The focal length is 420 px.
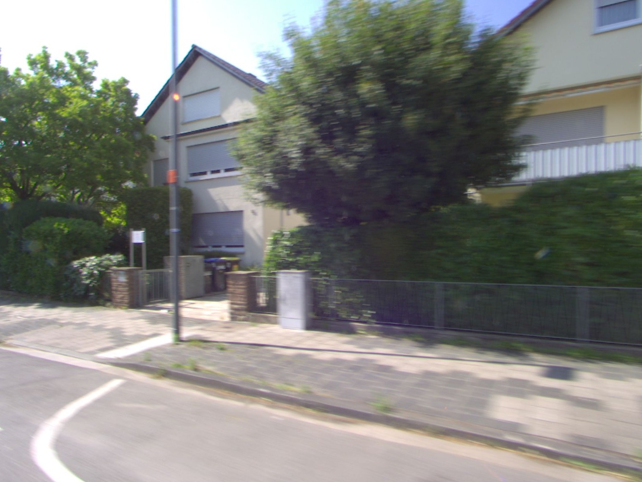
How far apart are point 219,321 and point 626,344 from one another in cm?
691

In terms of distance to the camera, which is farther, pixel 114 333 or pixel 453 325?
pixel 114 333

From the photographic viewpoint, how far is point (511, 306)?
21.3 feet

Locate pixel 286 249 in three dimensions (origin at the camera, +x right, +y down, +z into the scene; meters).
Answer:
(-0.71, 0.17, 8.69)

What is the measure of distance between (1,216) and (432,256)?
15.3m

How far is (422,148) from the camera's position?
7.32m

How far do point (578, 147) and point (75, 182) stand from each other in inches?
635

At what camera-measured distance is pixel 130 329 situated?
831 cm

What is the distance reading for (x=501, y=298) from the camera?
6571mm

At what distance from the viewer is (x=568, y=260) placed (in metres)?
6.11

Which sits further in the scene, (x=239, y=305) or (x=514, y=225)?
(x=239, y=305)

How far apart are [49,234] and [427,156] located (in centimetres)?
1173

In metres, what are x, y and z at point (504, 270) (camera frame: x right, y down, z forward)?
(2.87, 0.44, 6.72)

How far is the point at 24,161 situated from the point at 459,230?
14.7 metres

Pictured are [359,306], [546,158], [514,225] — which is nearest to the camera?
[514,225]

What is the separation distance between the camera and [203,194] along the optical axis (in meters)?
17.8

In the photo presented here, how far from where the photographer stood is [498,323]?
658cm

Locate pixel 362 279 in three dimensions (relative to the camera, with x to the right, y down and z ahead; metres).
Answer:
(0.75, 0.67, 7.80)

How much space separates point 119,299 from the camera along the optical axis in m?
11.0

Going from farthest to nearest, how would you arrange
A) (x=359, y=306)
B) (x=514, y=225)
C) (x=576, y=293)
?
(x=359, y=306) → (x=514, y=225) → (x=576, y=293)

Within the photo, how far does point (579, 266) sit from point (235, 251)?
13020 millimetres

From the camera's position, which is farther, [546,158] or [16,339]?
[546,158]

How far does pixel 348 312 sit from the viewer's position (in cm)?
790
